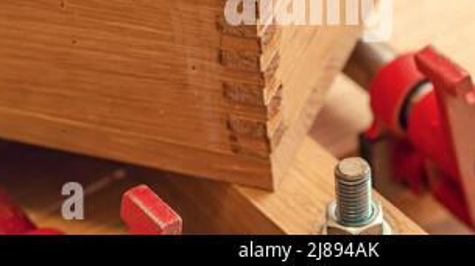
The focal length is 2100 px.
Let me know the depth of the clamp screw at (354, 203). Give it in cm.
68.6 cm
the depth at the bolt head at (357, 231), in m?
0.692 m
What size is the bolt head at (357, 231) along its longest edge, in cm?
2.1 cm
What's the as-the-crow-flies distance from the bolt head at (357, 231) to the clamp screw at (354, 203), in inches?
0.4 in
